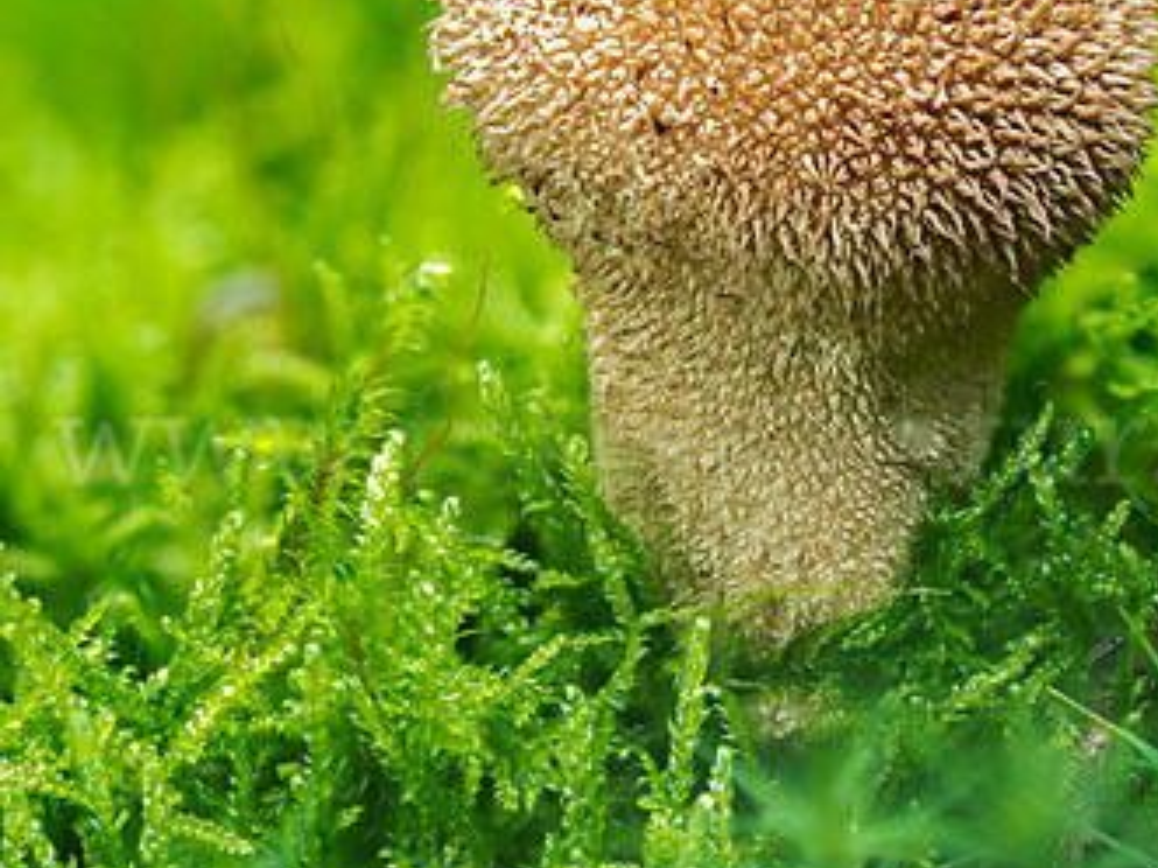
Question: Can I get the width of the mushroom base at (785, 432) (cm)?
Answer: 2.1

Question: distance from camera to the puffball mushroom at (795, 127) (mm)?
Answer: 152

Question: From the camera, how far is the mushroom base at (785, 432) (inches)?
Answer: 6.5

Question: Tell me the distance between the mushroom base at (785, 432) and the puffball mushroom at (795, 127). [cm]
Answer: 2.1

